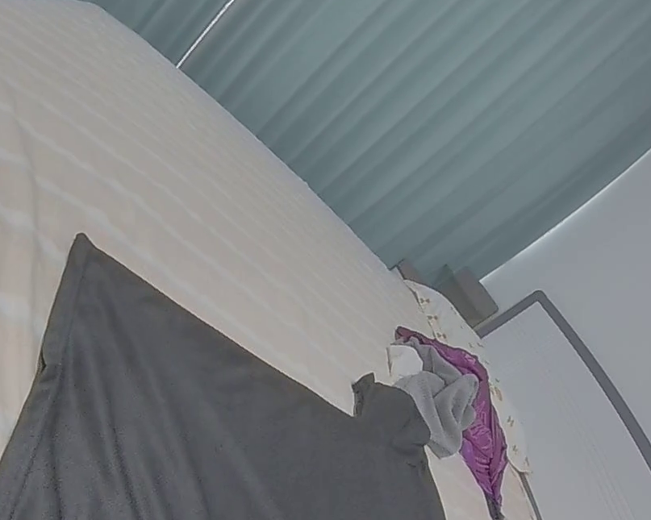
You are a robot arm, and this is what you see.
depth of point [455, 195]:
79 in
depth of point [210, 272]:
18 in
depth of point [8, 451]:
6 in
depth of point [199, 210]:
22 in
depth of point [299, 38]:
62 in
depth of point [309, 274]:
30 in
